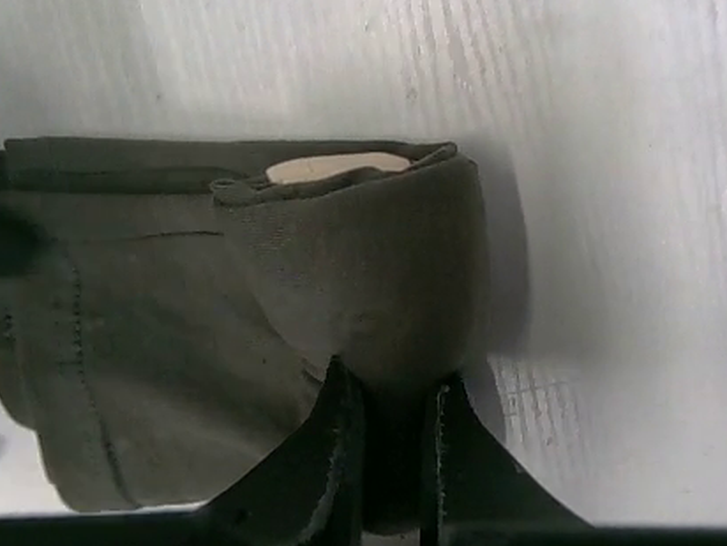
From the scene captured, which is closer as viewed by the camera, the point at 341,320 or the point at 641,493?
the point at 341,320

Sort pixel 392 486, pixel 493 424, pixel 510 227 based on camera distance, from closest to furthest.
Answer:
1. pixel 493 424
2. pixel 392 486
3. pixel 510 227

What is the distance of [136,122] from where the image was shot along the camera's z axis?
0.165 metres

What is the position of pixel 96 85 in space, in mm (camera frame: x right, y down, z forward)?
(-61, -43, 166)

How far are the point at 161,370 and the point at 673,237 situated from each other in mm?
119

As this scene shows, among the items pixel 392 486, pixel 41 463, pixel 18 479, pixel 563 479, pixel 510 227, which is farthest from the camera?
pixel 18 479

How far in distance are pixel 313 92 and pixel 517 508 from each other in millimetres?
101

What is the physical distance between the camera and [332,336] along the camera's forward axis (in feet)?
0.411

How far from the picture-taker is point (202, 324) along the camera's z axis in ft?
0.529

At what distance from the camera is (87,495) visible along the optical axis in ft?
0.635

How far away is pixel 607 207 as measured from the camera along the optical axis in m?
0.135

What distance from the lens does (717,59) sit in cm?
11.9

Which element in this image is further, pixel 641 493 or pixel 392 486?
pixel 641 493

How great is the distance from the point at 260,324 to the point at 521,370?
0.059m

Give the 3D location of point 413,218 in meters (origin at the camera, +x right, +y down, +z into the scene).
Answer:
(0.009, -0.009, 0.118)

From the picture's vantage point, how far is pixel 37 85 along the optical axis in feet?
0.561

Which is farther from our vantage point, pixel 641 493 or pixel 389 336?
pixel 641 493

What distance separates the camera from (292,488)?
0.088 metres

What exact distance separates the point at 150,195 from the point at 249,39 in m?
0.041

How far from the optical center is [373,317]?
0.121 meters

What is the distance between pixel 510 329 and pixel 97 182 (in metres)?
0.099

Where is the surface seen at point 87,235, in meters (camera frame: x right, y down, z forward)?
(-0.063, -0.009, 0.166)

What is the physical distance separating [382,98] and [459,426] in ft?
0.238
